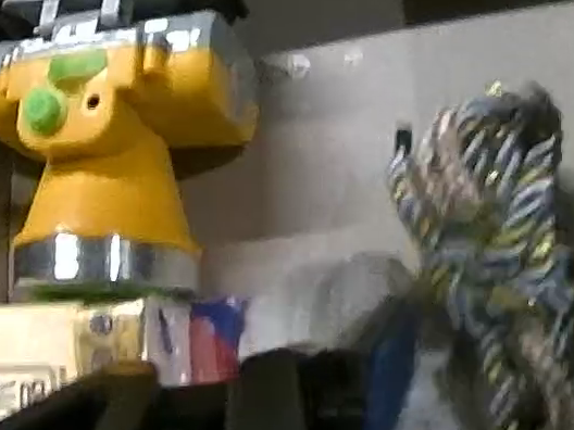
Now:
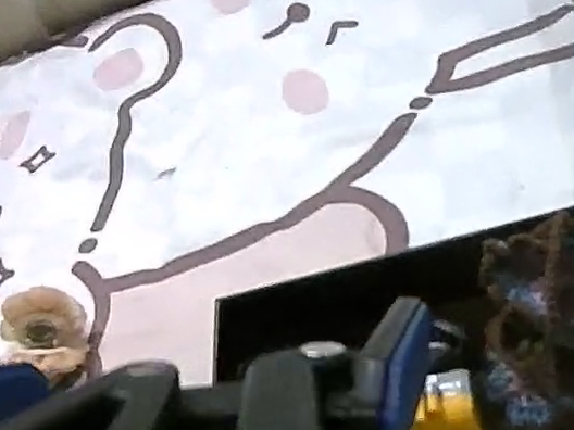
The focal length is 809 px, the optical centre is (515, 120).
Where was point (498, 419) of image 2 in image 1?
[254, 86]
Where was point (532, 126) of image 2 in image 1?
out of view
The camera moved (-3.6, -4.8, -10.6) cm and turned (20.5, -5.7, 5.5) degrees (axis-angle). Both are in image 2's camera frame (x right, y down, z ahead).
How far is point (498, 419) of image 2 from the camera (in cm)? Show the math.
In image 1: (254, 86)
Lens distortion: too large to triangulate
Depth by eye ≈ 29.2 cm
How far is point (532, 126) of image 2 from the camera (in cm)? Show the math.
In image 1: out of view, so can't triangulate
Depth by eye ≈ 43.0 cm
